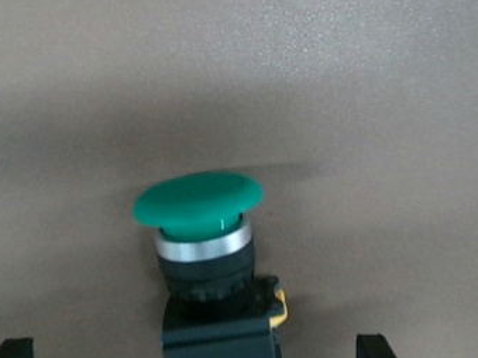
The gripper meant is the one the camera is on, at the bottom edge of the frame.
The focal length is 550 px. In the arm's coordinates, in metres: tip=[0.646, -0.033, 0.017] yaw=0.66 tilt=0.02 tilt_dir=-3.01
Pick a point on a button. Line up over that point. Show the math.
Button: pixel (207, 293)
Spot straight below the gripper: (195, 345)
Gap right in the picture ≈ 0.004 m
Gap up in the picture ≈ 0.015 m
Picture right, in the arm's axes = (cos(yaw), sin(yaw)) = (cos(0.66), sin(0.66)) = (0.790, 0.613)
Picture up, in the arm's axes = (-sin(yaw), cos(yaw)) = (-0.613, 0.790)
Move = gap right · picture right + gap up · picture up = 0.004 · (0.790, 0.613) + 0.015 · (-0.613, 0.790) = (-0.006, 0.014) m
Goal = tip + move = (0.646, -0.033) + (-0.006, 0.014) = (0.640, -0.019) m
Length of the move = √((-0.006)² + 0.014²) = 0.015 m
Lined up before the move (within 0.02 m)? 0.015 < 0.02, so yes
